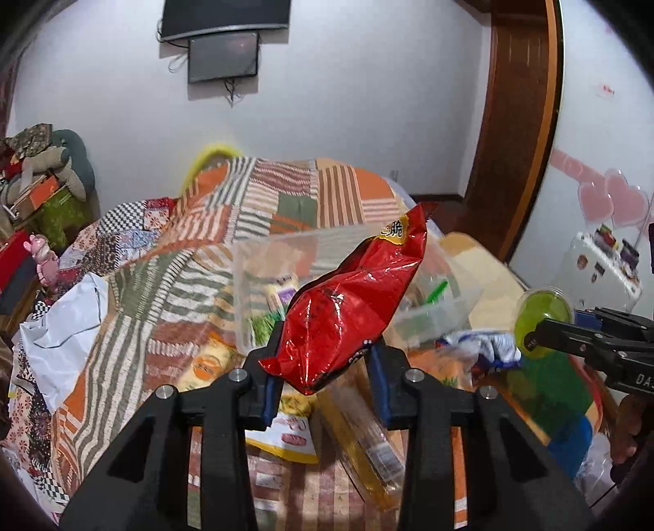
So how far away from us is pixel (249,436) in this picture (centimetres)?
Estimated at 15 cm.
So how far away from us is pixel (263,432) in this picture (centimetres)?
Estimated at 15 cm.
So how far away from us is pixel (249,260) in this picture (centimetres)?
Estimated at 32 cm.
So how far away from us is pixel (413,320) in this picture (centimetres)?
Estimated at 23 cm.
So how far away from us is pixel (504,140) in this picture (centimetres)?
Estimated at 149 cm.
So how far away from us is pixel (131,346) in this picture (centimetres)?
Estimated at 23 cm.
